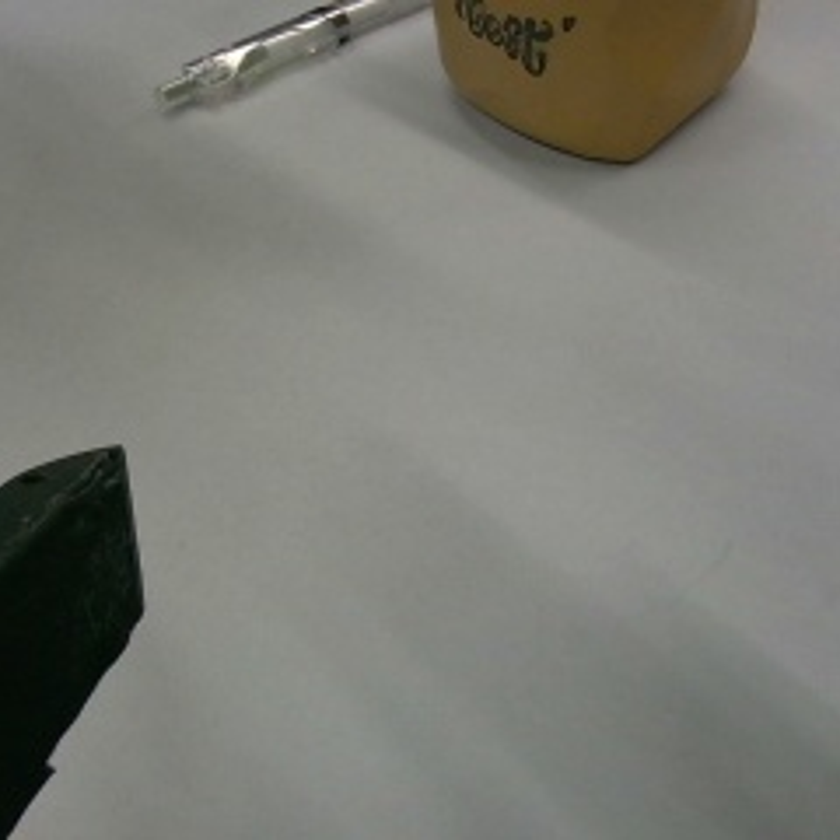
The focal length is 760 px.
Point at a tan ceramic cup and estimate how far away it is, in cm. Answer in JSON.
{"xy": [589, 71], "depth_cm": 17.7}
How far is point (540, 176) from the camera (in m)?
0.20
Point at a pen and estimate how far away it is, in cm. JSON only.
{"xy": [218, 75], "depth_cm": 23.9}
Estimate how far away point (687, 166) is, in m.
0.20
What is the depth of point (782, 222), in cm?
18.2
